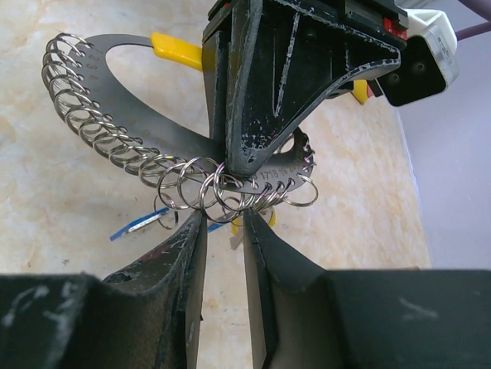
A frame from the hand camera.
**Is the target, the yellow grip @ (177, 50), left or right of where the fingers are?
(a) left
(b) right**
a

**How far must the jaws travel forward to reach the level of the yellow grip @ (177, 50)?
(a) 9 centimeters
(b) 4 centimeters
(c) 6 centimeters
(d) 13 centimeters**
a

